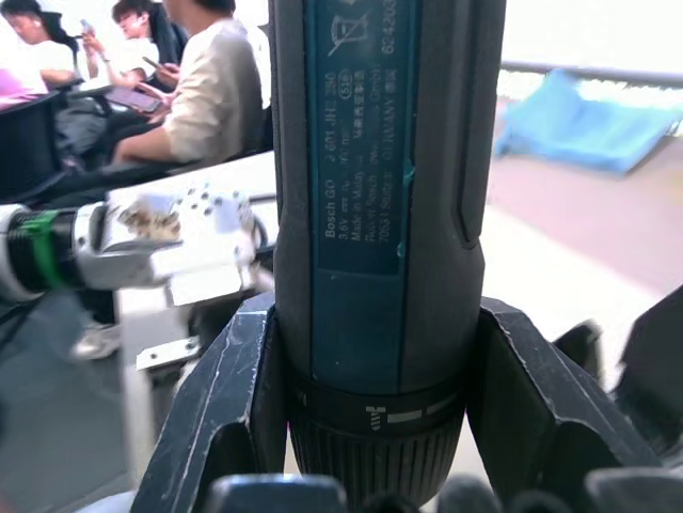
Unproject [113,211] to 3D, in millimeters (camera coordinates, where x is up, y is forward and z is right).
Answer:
(29, 294, -163)

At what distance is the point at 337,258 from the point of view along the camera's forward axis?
0.208 ft

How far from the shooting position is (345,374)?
69mm

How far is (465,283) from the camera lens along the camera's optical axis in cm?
6.6

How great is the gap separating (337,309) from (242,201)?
0.810 feet

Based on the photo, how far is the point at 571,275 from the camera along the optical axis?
343 mm

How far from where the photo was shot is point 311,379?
0.07 meters

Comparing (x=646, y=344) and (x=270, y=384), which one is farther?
(x=646, y=344)

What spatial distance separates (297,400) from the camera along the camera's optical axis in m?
0.08

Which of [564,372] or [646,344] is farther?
[646,344]

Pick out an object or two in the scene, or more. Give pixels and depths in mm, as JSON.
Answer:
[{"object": "screwdriver", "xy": [387, 215], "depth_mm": 60}]

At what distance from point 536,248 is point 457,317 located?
35.1cm

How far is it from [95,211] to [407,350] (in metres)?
0.30

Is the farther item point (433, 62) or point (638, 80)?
point (638, 80)

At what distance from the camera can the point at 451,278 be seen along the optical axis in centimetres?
6.4

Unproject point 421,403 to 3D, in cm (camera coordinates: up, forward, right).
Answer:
(-2.6, 7.0, 1.4)

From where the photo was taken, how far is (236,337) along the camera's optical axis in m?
0.07

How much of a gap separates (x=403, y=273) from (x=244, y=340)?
0.03 metres
